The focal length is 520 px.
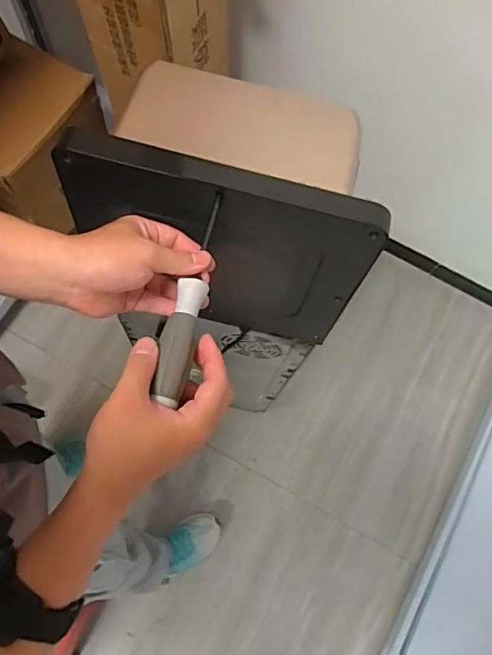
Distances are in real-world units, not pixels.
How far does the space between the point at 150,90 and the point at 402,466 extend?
3.971ft

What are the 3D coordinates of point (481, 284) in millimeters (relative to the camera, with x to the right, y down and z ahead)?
(720, -131, 1578)

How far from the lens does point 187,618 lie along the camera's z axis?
1.28m

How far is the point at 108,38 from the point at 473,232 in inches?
39.02

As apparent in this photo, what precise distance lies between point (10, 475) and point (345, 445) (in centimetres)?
107.8

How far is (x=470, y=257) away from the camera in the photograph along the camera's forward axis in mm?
1460

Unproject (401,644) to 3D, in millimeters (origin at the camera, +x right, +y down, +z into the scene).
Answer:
(399, 813, 1323)

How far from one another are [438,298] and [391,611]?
89.7 cm

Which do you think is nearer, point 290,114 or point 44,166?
point 290,114

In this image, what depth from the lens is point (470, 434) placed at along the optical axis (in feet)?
5.23

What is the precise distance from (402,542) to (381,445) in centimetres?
25.8

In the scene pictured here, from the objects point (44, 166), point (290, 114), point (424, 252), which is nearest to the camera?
point (290, 114)

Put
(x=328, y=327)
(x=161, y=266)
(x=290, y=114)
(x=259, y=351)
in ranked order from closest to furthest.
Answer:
(x=161, y=266) < (x=290, y=114) < (x=328, y=327) < (x=259, y=351)

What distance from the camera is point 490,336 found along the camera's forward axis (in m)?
1.63

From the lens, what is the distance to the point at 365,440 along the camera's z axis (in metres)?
1.47

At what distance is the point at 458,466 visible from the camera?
5.145 ft

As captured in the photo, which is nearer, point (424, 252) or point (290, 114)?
point (290, 114)

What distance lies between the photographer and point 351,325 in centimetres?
163.6

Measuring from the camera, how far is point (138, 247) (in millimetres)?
407

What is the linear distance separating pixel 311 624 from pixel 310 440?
47.9 cm

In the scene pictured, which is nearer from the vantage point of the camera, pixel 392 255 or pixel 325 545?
pixel 325 545

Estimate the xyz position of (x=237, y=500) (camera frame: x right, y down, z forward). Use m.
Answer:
(-0.023, 0.462, 1.374)

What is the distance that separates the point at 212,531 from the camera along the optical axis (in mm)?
1283
